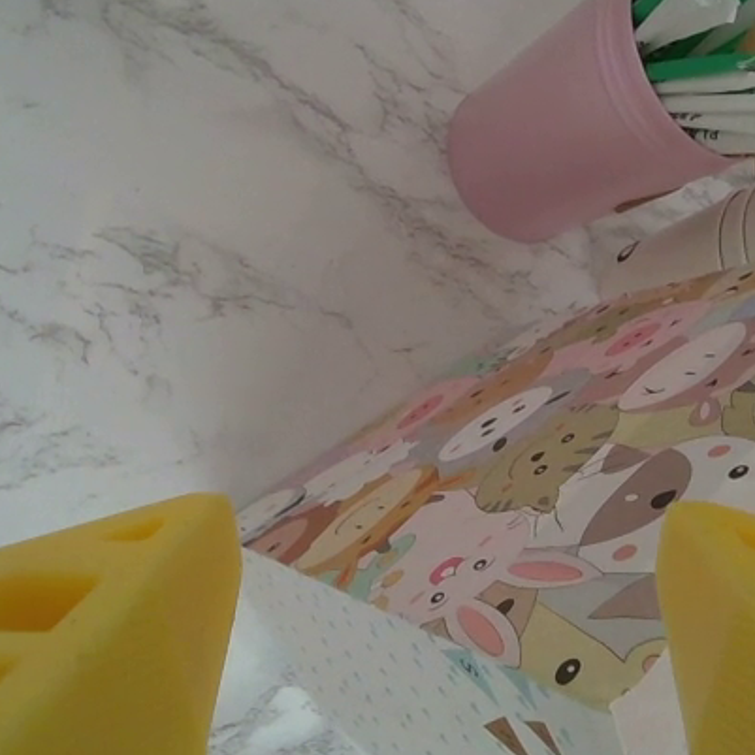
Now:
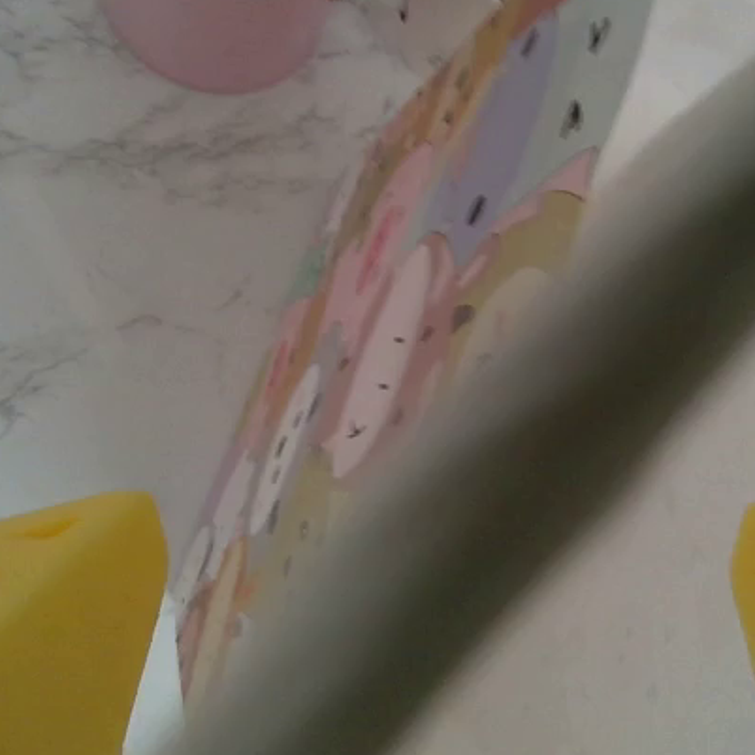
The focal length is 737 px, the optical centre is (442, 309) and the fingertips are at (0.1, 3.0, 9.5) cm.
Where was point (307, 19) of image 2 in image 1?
[582, 214]
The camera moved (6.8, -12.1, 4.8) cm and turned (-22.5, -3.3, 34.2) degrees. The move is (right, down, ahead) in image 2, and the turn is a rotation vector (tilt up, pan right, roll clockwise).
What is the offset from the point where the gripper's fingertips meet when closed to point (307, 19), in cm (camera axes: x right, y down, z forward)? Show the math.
In image 1: (582, 214)
Lens distortion: small
Corrected for the turn = (582, 214) rotated by (22.5, 3.3, -34.2) degrees = (464, -191)
Disparity in y = -191 - 19 = -210 px
Pixels from centre = -191 - 309 = -500 px
Depth = (focal length * move down - pixels from centre * move ahead) / disparity = (737 * (-12.1) - (-500) * 4.8) / (-210) = (-8917.7 - (-2400)) / (-210) = -6517.7 / (-210) = 31.0 cm
Right of the camera = (x - centre x) * depth / focal length = (307 - 442) * 31.0 / 737 = -5.7 cm
Down from the camera = (y - centre y) * depth / focal length = (19 - 309) * 31.0 / 737 = -12.2 cm
Offset = (right, down, depth) - fingertips = (-5.7, -12.2, 31.0) - (0.1, 3.0, 9.5) = (-5.8, -15.2, 21.5) cm
Between the fingers? no
